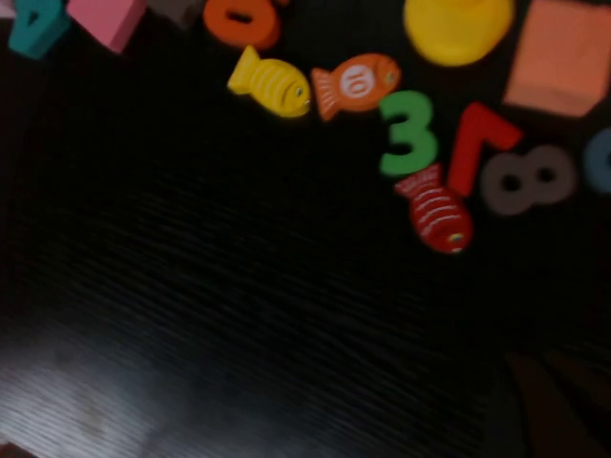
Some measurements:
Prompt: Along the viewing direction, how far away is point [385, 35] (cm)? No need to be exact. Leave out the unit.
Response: 30

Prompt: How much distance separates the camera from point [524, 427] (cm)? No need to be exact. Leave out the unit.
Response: 9

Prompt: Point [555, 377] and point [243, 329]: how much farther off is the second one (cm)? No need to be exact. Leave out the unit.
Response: 20

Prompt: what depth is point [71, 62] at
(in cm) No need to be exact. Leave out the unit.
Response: 33

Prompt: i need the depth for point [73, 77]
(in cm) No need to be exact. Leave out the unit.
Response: 33

